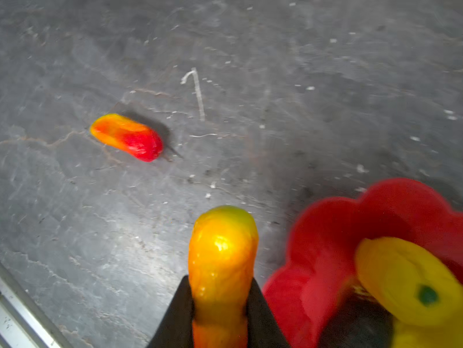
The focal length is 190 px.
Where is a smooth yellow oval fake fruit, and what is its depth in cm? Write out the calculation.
Location: (407, 278)
Endpoints: (382, 305), (431, 253)
Size in pixels = sqrt((431 - 382)**2 + (305 - 253)**2) = 71 px
True size ~ 5.9 cm
Depth = focal length * true size / size in pixels = 190 * 5.9 / 71 = 15.8 cm
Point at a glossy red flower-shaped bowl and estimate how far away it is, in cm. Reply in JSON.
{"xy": [401, 209], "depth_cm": 20.1}
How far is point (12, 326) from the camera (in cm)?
22.7
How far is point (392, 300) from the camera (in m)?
0.166
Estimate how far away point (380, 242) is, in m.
0.192
